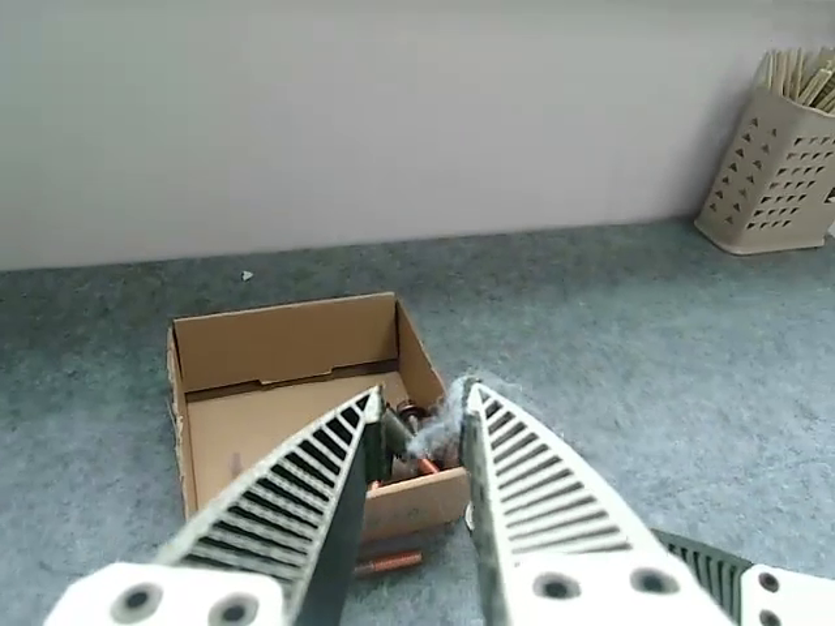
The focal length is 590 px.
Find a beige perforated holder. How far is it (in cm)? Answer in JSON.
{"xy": [782, 168], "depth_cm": 56.4}
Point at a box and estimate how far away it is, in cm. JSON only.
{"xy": [281, 337], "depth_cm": 39.7}
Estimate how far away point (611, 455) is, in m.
0.403
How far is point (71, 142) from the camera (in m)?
0.420
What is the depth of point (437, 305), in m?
0.501
